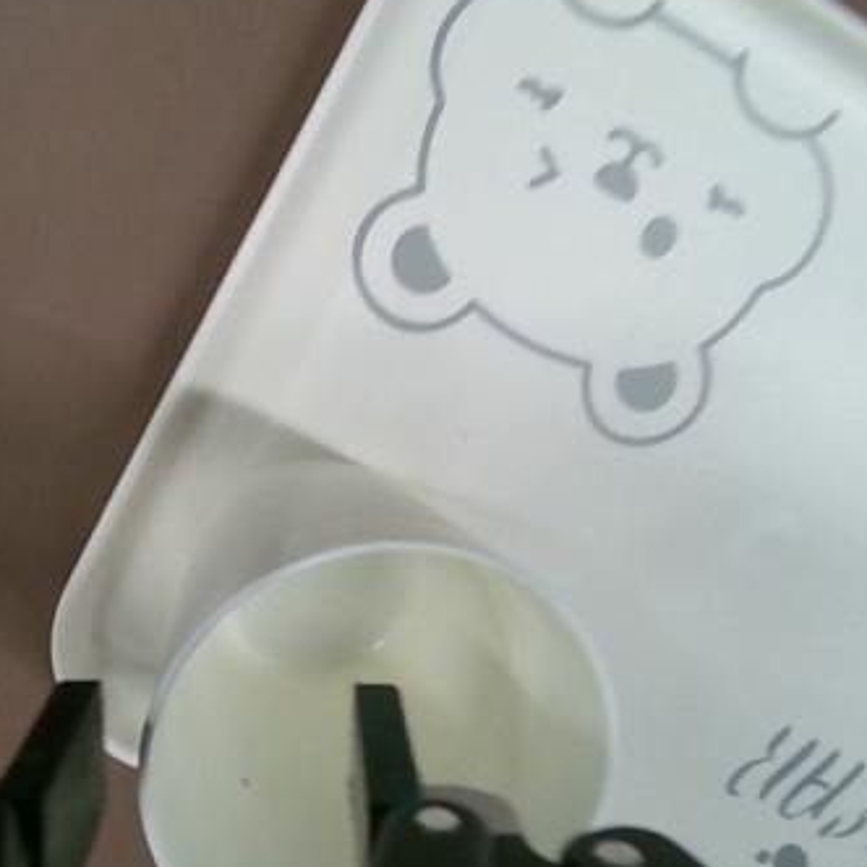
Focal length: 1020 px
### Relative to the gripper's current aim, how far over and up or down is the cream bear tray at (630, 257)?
Correction is 8.9 centimetres right and 8.7 centimetres up.

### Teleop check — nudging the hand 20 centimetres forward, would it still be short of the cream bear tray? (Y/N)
N.

